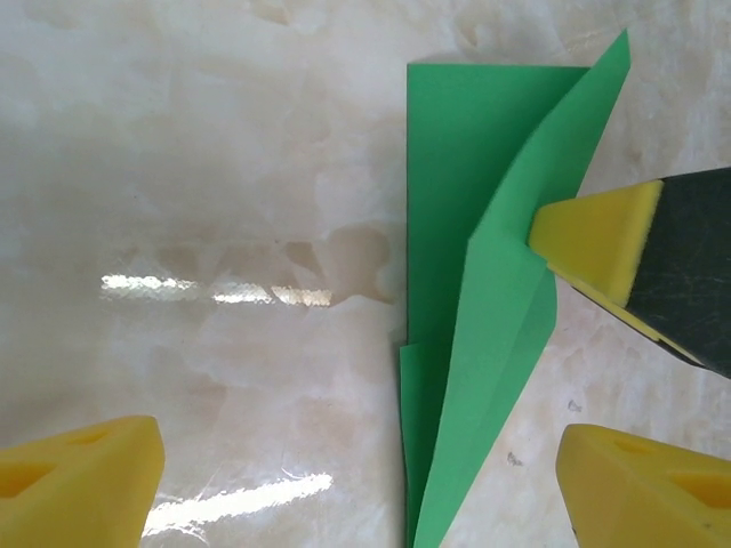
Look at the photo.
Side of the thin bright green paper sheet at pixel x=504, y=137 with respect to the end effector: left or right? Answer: Right
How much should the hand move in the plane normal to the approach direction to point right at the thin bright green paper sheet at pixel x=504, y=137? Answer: Right by 6.0 cm, up by 4.2 cm
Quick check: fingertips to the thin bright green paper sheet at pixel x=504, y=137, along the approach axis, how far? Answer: 12.7 cm
